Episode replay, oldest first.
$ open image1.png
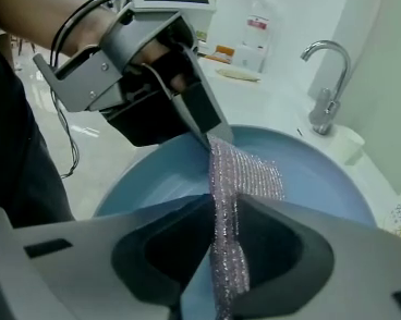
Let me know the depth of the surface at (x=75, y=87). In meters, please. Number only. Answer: 0.101
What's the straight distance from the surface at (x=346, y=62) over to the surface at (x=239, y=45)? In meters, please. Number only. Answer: 1.361
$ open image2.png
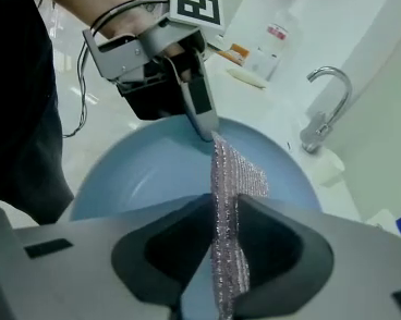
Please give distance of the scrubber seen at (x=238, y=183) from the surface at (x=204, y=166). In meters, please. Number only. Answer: 0.080
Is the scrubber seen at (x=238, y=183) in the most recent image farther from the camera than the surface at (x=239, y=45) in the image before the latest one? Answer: no
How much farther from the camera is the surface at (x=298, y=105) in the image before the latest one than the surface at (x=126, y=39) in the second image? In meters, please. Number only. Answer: 0.411
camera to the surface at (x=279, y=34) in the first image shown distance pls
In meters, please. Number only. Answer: 0.977
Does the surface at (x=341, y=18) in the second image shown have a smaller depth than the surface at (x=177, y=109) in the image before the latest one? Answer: no
